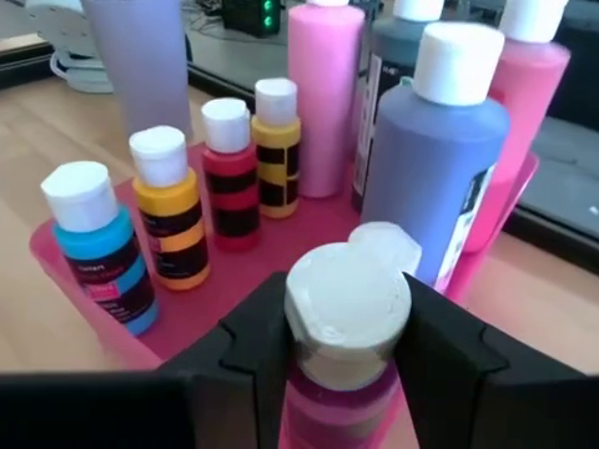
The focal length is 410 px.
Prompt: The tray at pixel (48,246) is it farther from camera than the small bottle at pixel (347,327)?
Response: Yes.

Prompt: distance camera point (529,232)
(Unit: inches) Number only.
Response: 11.6

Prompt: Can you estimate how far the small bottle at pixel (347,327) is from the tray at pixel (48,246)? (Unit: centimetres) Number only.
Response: 17.4

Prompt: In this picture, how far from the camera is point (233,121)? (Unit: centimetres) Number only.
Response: 22.3

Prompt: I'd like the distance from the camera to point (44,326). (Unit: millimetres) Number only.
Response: 236

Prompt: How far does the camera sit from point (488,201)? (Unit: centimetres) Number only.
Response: 25.1

